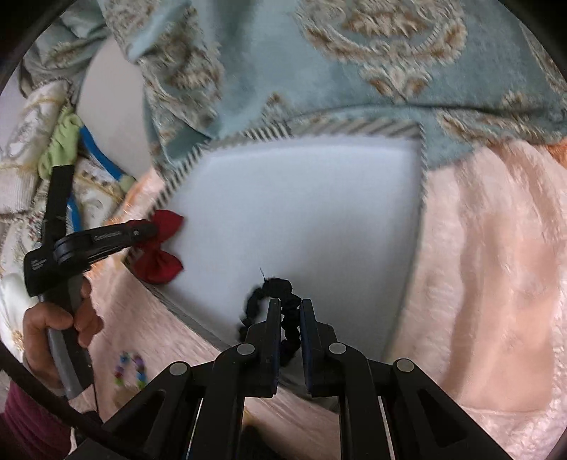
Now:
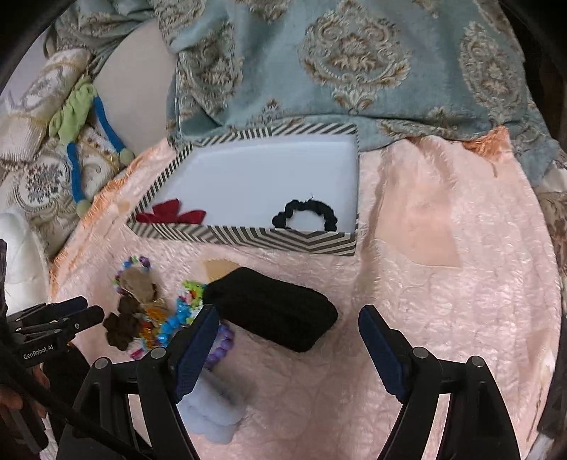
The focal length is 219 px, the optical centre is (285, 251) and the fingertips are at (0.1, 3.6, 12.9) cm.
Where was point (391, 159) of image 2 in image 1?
[480, 194]
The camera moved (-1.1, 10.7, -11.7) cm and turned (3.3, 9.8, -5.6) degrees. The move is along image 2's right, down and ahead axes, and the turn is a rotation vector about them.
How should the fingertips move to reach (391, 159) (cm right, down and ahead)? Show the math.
In image 1: (480, 194)
Lens distortion: too large to triangulate
Depth by eye ≈ 26.7 cm
Right of the camera ≈ 15.2 cm
Down from the camera ≈ -13.2 cm
From the fingertips = (right, down, depth) - fingertips = (15.2, -13.2, 26.7) - (0.1, 3.6, 12.9) = (15.1, -16.8, 13.8) cm
Is that point where the fingertips would close? no
